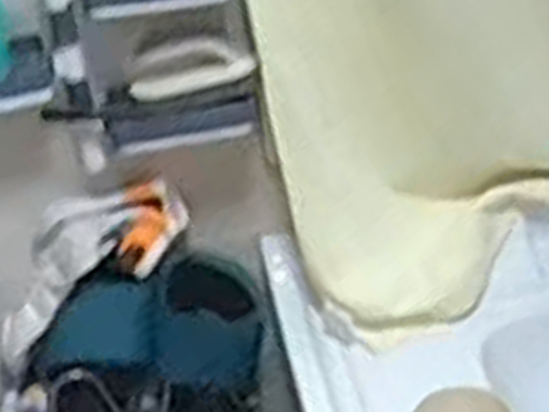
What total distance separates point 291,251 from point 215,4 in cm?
25.2

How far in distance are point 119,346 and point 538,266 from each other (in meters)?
0.412

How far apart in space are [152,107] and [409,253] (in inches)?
11.64

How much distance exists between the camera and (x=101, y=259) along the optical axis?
123.6cm

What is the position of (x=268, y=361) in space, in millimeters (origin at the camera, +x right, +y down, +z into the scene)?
(-5, 150, 1310)

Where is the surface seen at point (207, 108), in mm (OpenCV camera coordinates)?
(-59, -86, 1192)

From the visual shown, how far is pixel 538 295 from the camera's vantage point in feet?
4.303

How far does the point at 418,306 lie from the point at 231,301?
0.628 feet

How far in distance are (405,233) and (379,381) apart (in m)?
0.162

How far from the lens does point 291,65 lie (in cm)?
122.9

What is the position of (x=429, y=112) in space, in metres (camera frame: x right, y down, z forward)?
(0.142, -0.086, 1.227)

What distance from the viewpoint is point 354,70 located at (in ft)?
3.970

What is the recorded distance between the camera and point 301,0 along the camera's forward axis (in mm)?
1189

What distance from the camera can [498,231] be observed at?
130.3cm

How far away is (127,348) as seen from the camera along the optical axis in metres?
1.284

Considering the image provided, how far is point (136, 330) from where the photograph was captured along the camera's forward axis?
4.205 feet

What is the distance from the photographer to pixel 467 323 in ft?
4.238
